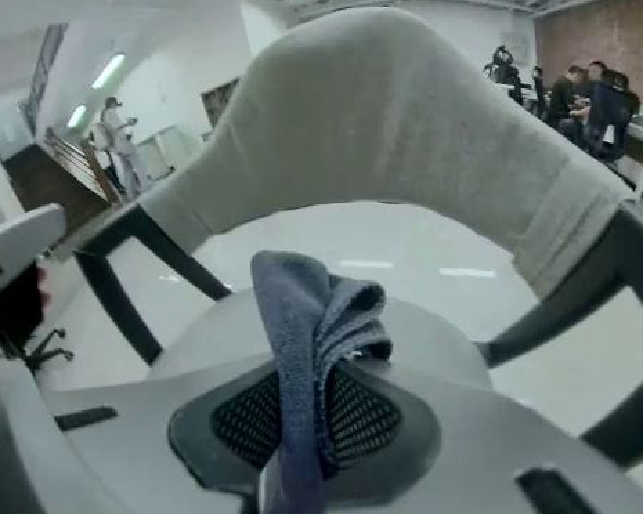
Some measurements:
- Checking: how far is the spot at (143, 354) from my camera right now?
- about 22.6 centimetres
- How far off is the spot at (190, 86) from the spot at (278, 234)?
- about 303.4 centimetres
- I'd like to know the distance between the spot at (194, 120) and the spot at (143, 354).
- about 370.2 centimetres
